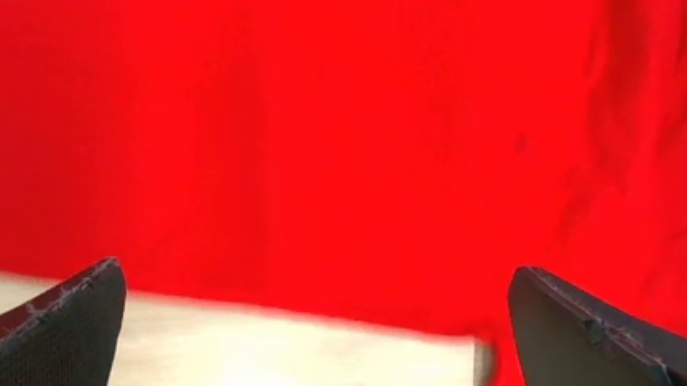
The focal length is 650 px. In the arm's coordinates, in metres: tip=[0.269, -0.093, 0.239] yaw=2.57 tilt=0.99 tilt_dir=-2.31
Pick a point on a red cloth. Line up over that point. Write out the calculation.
Red cloth: at (341, 58)
Spot straight below the gripper: (228, 263)
Gap right in the picture ≈ 0.064 m
Gap up in the picture ≈ 0.122 m
Picture right, in the arm's axes = (cos(yaw), sin(yaw)) = (cos(2.57), sin(2.57)) = (-0.841, 0.541)
Picture up, in the arm's axes = (-sin(yaw), cos(yaw)) = (-0.541, -0.841)
Move = gap right × picture right + gap up × picture up = 0.064 × (-0.841, 0.541) + 0.122 × (-0.541, -0.841) = (-0.120, -0.068) m
Target = tip + move = (0.269, -0.093) + (-0.120, -0.068) = (0.149, -0.161) m
Length of the move = √((-0.120)² + (-0.068)²) = 0.138 m
Lined up before the move (within 0.02 m)? 0.138 ≥ 0.02, so no
